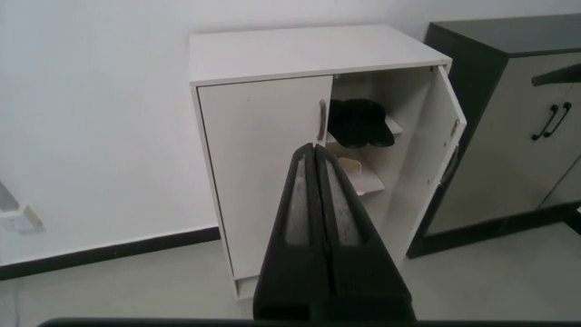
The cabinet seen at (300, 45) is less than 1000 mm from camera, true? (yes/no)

yes

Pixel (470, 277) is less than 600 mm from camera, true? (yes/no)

no

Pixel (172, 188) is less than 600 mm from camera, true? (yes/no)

no

